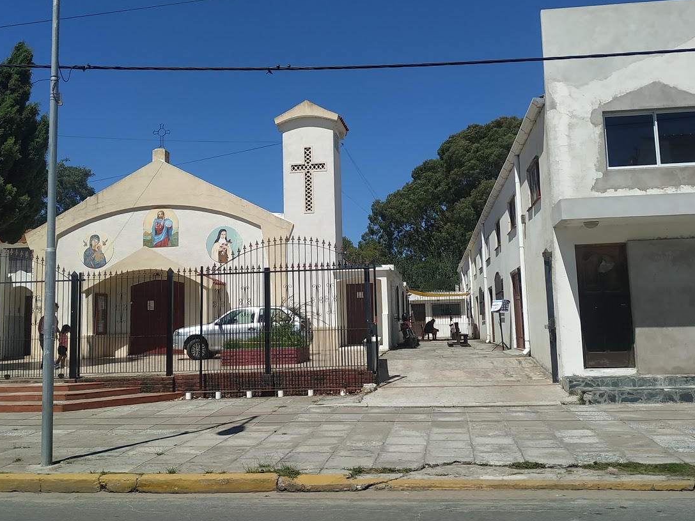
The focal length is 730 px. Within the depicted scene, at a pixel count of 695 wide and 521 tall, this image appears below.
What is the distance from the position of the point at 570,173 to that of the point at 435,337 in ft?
67.3

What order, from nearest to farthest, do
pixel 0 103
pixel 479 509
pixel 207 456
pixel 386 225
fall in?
pixel 479 509 → pixel 207 456 → pixel 0 103 → pixel 386 225

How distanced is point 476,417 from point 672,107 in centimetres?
694

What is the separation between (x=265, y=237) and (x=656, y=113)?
13.4m

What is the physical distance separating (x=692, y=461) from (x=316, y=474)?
421 centimetres

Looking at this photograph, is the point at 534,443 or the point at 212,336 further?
the point at 212,336

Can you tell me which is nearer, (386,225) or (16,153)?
(16,153)

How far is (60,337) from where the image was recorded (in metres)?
21.5

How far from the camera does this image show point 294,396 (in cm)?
1531

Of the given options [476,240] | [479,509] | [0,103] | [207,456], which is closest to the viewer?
[479,509]

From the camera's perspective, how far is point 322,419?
12.2 m

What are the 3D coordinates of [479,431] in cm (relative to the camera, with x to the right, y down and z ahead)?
(190, 245, 1058)

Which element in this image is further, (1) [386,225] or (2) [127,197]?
(1) [386,225]

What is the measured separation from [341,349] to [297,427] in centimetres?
630

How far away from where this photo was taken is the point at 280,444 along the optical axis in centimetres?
995

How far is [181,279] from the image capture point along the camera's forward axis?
22.6m

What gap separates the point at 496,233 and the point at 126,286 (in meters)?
12.6

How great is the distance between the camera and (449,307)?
42.3m

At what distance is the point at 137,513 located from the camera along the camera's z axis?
7.01m

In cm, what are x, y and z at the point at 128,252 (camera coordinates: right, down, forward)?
(-733, -29, 2433)

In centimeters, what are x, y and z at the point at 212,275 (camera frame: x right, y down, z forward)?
(-306, 33, 1648)

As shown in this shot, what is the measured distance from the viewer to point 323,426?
449 inches

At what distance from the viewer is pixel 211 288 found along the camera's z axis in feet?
73.1
